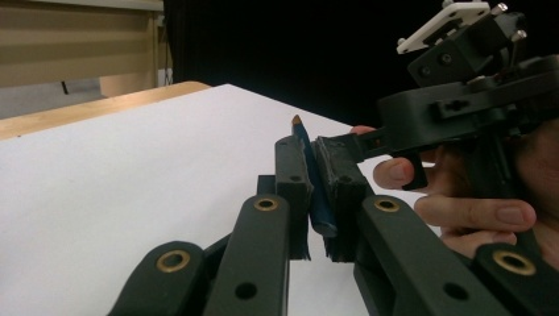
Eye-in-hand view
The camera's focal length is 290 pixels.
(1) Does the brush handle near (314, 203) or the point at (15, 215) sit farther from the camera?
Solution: The point at (15, 215).
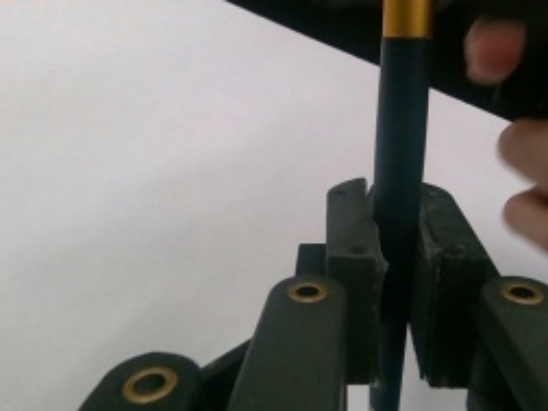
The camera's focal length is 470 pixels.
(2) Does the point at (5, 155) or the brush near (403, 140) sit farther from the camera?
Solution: The point at (5, 155).
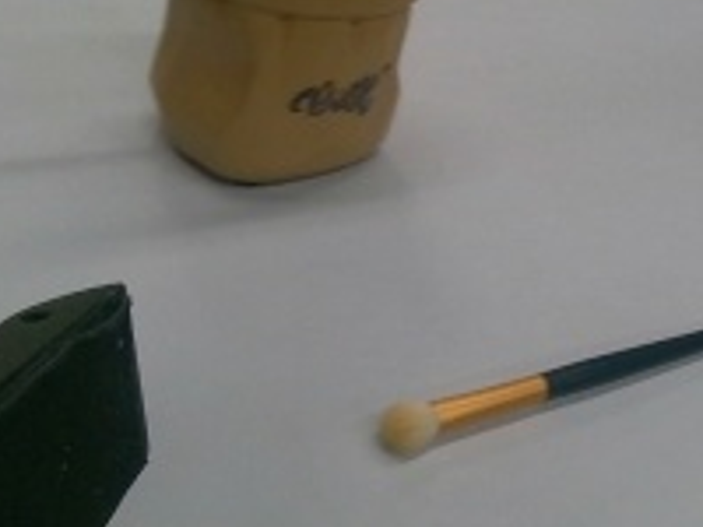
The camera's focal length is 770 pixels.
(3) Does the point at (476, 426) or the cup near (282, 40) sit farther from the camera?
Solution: The cup near (282, 40).
